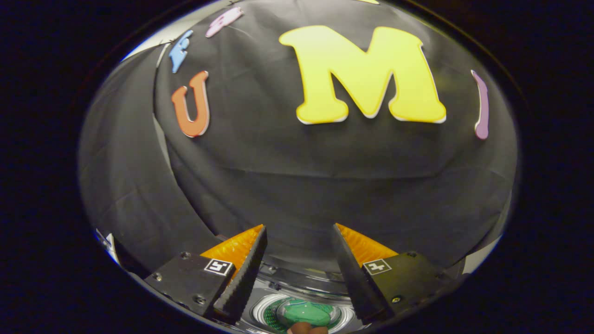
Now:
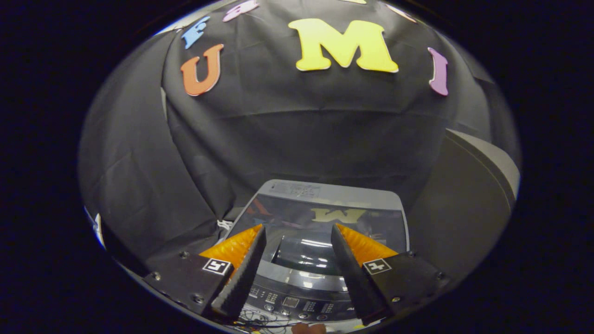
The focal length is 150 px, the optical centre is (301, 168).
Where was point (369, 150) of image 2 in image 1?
[387, 219]
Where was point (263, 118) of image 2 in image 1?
[264, 177]
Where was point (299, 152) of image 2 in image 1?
[307, 216]
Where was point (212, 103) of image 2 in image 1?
[208, 149]
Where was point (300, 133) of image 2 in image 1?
[308, 199]
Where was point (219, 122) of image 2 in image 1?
[219, 171]
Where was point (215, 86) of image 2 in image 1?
[207, 131]
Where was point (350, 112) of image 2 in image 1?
[371, 180]
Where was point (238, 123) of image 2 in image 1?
[239, 177]
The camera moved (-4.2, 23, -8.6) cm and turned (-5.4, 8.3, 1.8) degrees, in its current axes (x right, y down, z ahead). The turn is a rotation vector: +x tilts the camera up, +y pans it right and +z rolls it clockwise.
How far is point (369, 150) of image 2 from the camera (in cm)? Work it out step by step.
In image 1: (387, 219)
Lens distortion: too large to triangulate
Depth ~ 56.1 cm
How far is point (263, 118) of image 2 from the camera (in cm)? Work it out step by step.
In image 1: (264, 177)
Lens distortion: too large to triangulate
Depth ~ 56.8 cm
